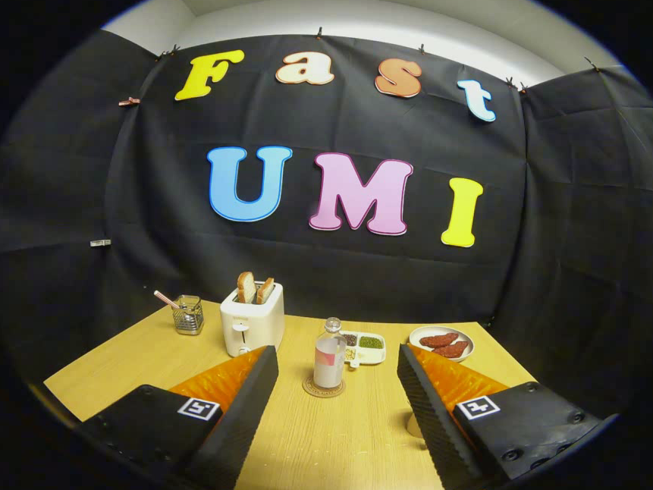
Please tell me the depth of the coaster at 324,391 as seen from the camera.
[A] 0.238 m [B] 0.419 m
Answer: B
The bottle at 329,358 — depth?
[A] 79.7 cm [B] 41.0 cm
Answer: B
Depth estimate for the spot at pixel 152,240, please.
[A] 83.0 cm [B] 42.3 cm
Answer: A
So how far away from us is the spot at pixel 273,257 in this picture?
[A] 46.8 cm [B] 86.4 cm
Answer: B
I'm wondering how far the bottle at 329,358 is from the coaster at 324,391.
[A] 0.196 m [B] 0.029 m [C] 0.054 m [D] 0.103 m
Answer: D
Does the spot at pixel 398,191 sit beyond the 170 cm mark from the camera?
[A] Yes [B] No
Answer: B
